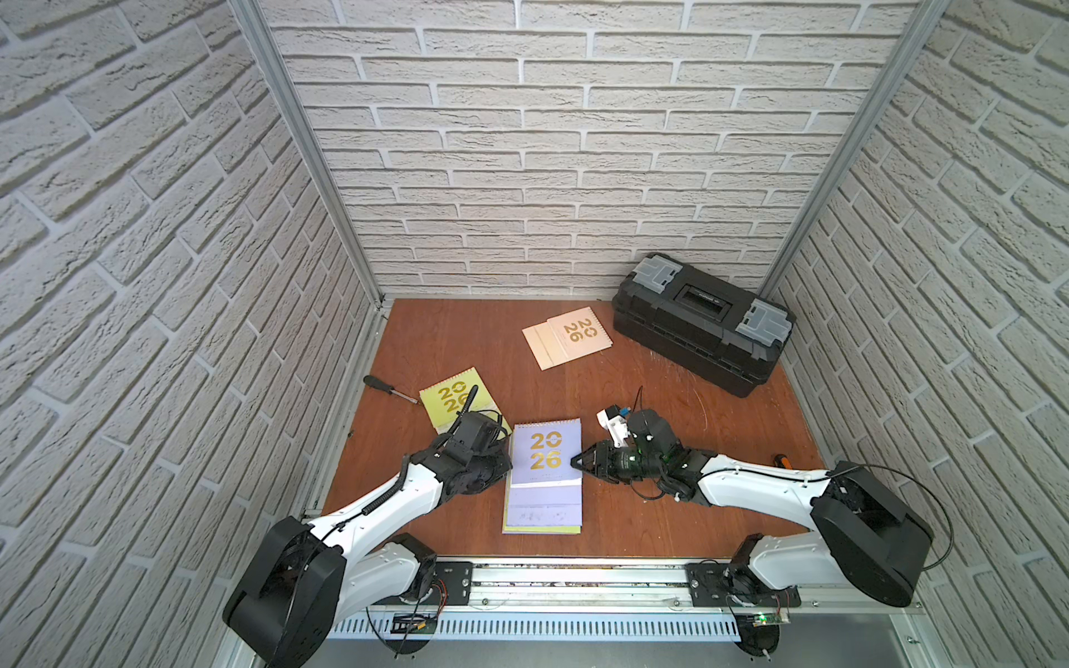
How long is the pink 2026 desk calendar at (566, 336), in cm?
21.5
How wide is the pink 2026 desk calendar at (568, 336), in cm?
14.2
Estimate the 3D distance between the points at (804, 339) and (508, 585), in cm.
93.9
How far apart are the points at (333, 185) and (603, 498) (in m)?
0.962
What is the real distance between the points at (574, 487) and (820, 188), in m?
0.903
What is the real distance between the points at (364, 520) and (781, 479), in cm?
52.6
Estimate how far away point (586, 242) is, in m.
1.132
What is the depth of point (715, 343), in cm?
93.7
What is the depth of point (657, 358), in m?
1.093
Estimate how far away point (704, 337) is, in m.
0.948
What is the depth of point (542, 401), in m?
1.015
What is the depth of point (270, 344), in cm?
79.8
